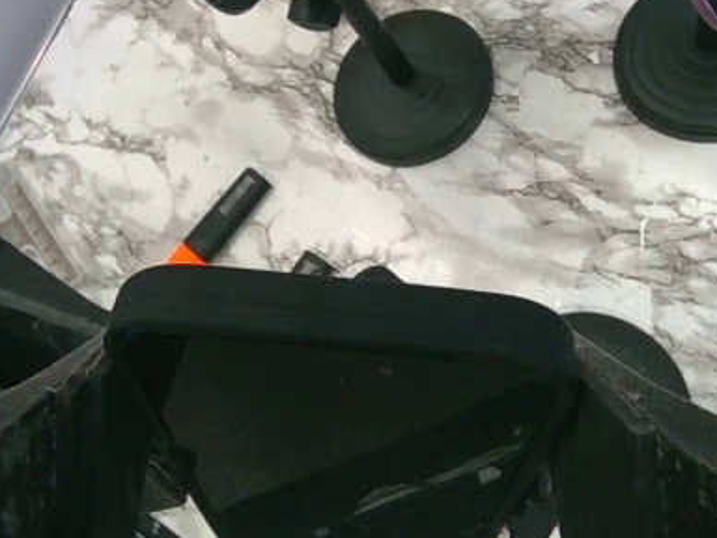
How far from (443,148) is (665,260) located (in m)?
0.154

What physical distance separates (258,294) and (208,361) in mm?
14

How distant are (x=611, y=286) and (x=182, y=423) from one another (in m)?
0.342

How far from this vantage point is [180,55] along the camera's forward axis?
1.950ft

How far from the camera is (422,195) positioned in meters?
0.483

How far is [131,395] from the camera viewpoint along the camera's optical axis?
12.5 cm

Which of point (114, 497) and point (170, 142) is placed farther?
point (170, 142)

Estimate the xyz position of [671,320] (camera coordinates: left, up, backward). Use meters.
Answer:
(-0.175, -0.029, -0.406)

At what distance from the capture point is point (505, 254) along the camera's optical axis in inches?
17.78

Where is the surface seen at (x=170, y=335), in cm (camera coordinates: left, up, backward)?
(2.7, -0.9, -10.6)

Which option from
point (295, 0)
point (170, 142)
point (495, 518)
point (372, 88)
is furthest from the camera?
point (170, 142)

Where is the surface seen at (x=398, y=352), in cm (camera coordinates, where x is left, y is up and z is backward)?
(-0.6, -1.2, -10.5)

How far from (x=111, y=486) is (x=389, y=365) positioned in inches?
1.96

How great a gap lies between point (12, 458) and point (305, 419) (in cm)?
5.0

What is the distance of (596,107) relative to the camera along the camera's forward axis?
1.479 feet

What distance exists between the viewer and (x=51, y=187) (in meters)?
0.615

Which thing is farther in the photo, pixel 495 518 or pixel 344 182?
pixel 344 182

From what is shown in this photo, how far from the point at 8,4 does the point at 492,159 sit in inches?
19.18

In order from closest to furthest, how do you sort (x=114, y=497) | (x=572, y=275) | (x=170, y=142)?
(x=114, y=497)
(x=572, y=275)
(x=170, y=142)

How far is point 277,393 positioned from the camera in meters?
0.118

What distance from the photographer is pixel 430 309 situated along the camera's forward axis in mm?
107

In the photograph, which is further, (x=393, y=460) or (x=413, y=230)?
(x=413, y=230)

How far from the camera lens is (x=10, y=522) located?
0.284ft
